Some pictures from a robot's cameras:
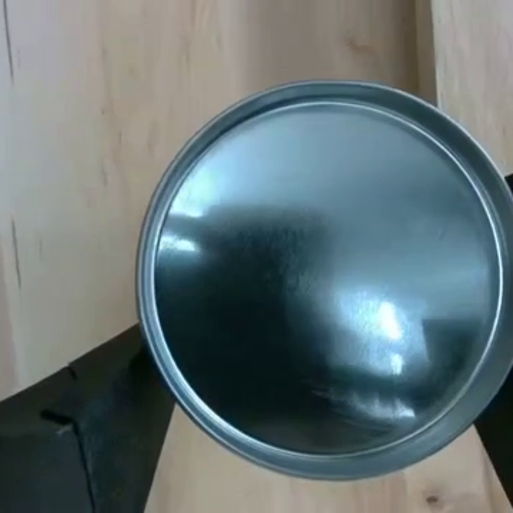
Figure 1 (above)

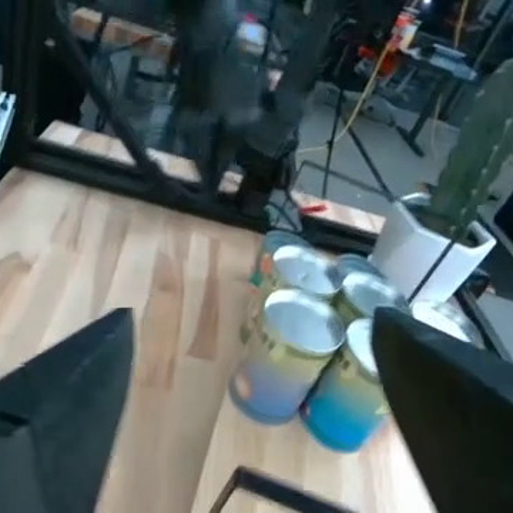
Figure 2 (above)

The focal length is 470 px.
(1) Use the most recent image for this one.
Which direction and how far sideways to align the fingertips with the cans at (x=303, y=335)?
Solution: Right 5.2 cm
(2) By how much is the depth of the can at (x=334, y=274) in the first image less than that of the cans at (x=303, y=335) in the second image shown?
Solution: 26.7 cm
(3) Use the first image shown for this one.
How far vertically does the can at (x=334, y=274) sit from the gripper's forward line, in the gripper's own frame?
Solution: Up 2.3 cm
